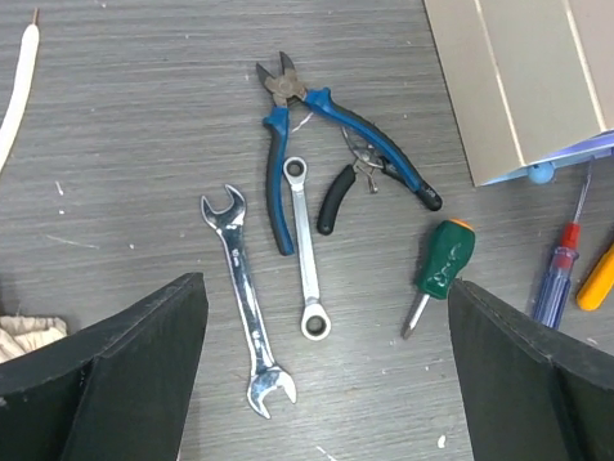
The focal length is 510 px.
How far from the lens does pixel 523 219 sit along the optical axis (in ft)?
1.336

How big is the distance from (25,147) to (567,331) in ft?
1.451

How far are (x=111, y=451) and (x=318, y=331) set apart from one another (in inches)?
11.80

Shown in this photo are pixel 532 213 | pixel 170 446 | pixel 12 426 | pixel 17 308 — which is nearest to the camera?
pixel 12 426

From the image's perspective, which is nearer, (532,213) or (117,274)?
(117,274)

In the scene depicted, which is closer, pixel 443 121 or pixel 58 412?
pixel 58 412

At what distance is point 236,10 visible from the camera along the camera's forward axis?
0.401 metres

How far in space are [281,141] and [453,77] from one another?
0.146 meters

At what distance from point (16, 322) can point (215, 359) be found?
5.37 inches

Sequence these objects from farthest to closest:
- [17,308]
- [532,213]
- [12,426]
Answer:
[532,213] → [17,308] → [12,426]

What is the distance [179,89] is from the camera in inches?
15.36

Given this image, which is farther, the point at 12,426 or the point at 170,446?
the point at 170,446

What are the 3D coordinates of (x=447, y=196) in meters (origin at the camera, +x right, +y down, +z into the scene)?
(0.114, -0.028, 0.403)

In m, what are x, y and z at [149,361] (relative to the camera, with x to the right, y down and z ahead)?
(-0.032, 0.027, 0.105)

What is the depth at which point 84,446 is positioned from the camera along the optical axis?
0.257ft

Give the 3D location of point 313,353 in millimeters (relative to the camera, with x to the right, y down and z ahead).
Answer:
(5, 92, 380)

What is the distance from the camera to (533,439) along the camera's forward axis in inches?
3.37

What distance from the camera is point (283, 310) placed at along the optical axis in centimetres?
38.1

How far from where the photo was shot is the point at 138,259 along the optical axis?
0.375 meters

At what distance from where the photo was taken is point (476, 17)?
33.6 centimetres

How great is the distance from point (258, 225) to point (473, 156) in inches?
6.99

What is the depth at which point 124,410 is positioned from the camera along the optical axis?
3.66 inches

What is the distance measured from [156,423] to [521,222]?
1.204ft
